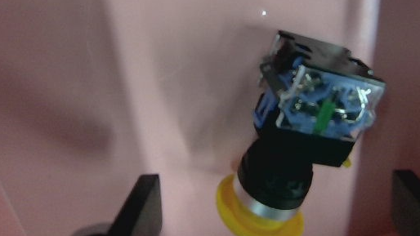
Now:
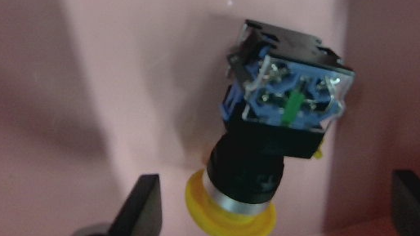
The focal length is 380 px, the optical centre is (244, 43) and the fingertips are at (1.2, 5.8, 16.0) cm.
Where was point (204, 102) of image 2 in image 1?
[235, 109]
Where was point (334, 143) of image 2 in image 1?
[361, 152]
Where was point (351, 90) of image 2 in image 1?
[382, 100]
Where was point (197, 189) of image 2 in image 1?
[227, 194]
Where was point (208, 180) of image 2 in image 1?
[239, 186]
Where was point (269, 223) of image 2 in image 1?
[297, 229]
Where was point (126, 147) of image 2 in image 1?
[159, 150]
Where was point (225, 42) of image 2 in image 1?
[257, 51]
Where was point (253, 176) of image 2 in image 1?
[284, 183]
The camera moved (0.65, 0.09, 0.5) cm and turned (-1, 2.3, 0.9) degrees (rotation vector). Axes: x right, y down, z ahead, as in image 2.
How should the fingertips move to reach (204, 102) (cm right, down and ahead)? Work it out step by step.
Same point in image 1: (235, 109)
Lens distortion: small
With the camera's turn undone = (235, 109) rotated by (1, -2.3, -0.9) degrees = (221, 103)
Shift in x = 221 - 204 = 17 px
Pixels from centre = 221 - 244 = -23 px
Depth = (focal length * move right - pixels from centre * move ahead) / shift = (380 * 0.65 - (-23) * 0.5) / 17 = (247 - (-11.5)) / 17 = 258.5 / 17 = 15.2 cm
Right of the camera = (x - centre x) * depth / focal length = (204 - 244) * 15.2 / 380 = -1.6 cm
Down from the camera = (y - centre y) * depth / focal length = (102 - 43) * 15.2 / 380 = 2.4 cm
From the fingertips = (right, down, depth) - fingertips = (-1.6, 2.4, 15.2) - (1.2, 5.8, 16.0) = (-2.8, -3.4, -0.8) cm
If I closed now, would that point be between the fingertips? no
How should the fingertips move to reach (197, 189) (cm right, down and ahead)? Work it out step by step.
Same point in image 1: (227, 194)
Lens distortion: small
With the camera's turn undone = (227, 194) rotated by (1, -2.3, -0.9) degrees = (214, 187)
Shift in x = 214 - 197 = 17 px
Pixels from centre = 214 - 244 = -30 px
Depth = (focal length * move right - pixels from centre * move ahead) / shift = (380 * 0.65 - (-30) * 0.5) / 17 = (247 - (-15)) / 17 = 262 / 17 = 15.4 cm
Right of the camera = (x - centre x) * depth / focal length = (197 - 244) * 15.4 / 380 = -1.9 cm
Down from the camera = (y - centre y) * depth / focal length = (189 - 43) * 15.4 / 380 = 5.9 cm
From the fingertips = (right, down, depth) - fingertips = (-1.9, 5.9, 15.4) - (1.2, 5.8, 16.0) = (-3.1, 0.1, -0.6) cm
If I closed now, would that point be between the fingertips? maybe
